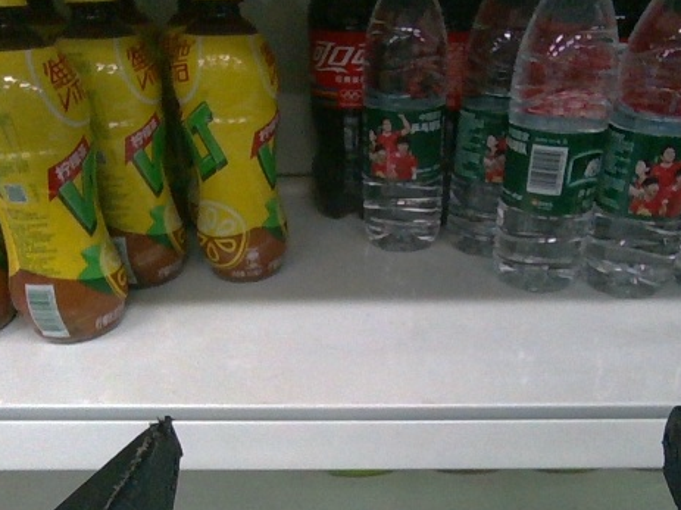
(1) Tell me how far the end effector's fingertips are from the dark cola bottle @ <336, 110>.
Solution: The fingertips are 43.5 cm from the dark cola bottle @ <336, 110>.
